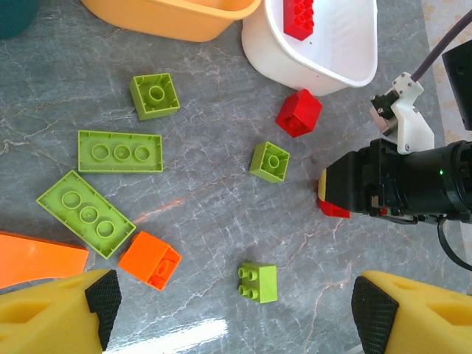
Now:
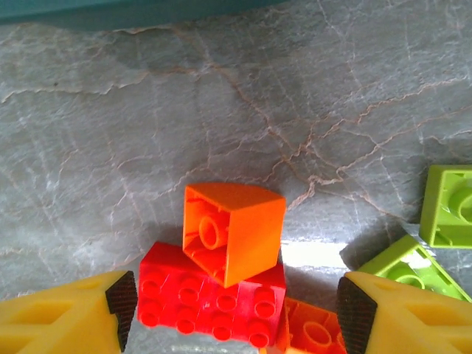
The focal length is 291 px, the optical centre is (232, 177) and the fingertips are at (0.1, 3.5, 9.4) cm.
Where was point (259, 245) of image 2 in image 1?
out of view
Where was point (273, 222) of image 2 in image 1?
out of view
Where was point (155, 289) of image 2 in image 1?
out of view
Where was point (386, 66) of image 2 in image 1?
[50, 86]
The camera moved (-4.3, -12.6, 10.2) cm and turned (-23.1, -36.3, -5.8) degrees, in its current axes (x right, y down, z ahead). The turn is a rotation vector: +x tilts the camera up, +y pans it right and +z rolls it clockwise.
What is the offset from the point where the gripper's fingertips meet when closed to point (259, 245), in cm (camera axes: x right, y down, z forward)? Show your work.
Match in image 1: out of view, so can't triangulate
Estimated depth ≈ 11.4 cm
Right of the camera = (x − centre x) × depth / focal length = (259 − 232) × 11.4 / 291 = 1.1 cm
Down from the camera = (y − centre y) × depth / focal length = (245 − 177) × 11.4 / 291 = 2.7 cm
From the fingertips = (right, down, depth) − fingertips = (1.1, 2.7, 11.4) − (0.1, 3.5, 9.4) = (1.0, -0.8, 2.0) cm
Between the fingers? no
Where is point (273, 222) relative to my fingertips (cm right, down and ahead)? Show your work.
Match in image 1: out of view, so can't triangulate
Estimated depth ≈ 11.5 cm
Right of the camera = (x − centre x) × depth / focal length = (273 − 232) × 11.5 / 291 = 1.6 cm
Down from the camera = (y − centre y) × depth / focal length = (222 − 177) × 11.5 / 291 = 1.8 cm
From the fingertips = (right, down, depth) − fingertips = (1.6, 1.8, 11.5) − (0.1, 3.5, 9.4) = (1.5, -1.7, 2.1) cm
Between the fingers? no
